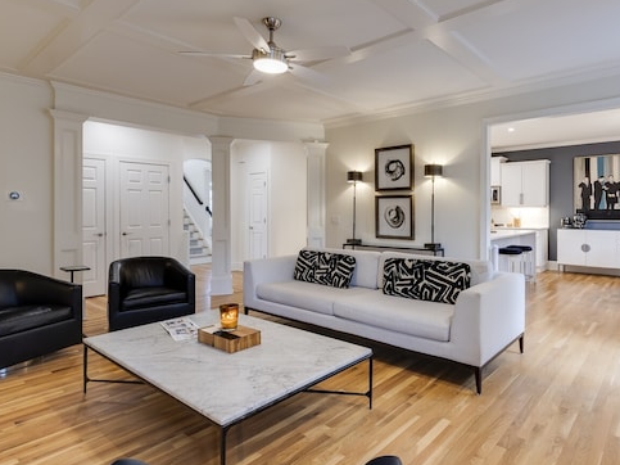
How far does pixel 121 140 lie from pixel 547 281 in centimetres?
730

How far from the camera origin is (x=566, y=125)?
624 cm

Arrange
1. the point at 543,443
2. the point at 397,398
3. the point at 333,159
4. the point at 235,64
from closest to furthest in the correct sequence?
the point at 543,443 → the point at 397,398 → the point at 235,64 → the point at 333,159

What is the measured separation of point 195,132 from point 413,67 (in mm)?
3247

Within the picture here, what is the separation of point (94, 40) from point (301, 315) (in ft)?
9.59

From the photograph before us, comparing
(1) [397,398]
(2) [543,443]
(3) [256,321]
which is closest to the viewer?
(2) [543,443]

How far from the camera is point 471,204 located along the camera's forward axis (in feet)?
16.1

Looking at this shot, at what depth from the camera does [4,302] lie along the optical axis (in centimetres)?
367

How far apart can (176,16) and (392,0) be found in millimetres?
1525

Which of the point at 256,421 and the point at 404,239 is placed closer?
the point at 256,421

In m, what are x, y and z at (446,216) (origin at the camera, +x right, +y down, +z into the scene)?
(1.77, -0.21, 5.16)

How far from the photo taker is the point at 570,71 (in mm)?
3857

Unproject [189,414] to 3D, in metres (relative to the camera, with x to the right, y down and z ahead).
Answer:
(-0.74, 1.12, 2.57)

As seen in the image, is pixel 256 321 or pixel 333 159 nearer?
pixel 256 321

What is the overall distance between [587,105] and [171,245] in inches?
240

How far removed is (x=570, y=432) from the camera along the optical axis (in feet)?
7.32

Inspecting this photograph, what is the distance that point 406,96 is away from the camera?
4892 mm

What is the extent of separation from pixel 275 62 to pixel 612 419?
3.17 m

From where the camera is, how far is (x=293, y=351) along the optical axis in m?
2.50

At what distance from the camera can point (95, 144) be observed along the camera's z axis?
19.7 ft

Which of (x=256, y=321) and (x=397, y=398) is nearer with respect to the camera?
(x=397, y=398)

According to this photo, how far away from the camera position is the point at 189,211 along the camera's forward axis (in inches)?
391

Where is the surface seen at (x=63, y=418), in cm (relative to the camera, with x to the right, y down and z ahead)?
(-147, 111, 255)
